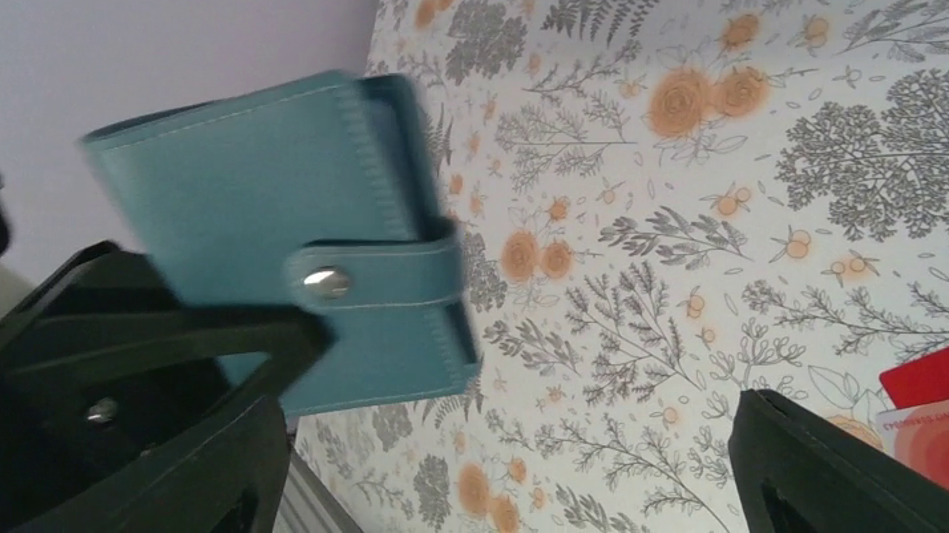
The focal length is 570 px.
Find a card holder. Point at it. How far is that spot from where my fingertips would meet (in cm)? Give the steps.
Where the fingertips would meet: pixel (515, 422), depth ≈ 9.5 cm
Card holder: pixel (267, 184), depth ≈ 13.9 cm
Forward = object depth - fingertip depth = 13.9 - 9.5 = 4.4 cm
Right of the fingertips ≈ -6.0 cm
Down from the fingertips ≈ -4.3 cm
Distance = √(forward² + right² + down²) = √(4.4² + (-6.0)² + (-4.3)²) = 8.6 cm
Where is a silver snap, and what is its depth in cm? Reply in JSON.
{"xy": [330, 283], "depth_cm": 15.3}
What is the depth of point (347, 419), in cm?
63.6
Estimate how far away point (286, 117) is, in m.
0.131
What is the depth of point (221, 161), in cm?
13.6
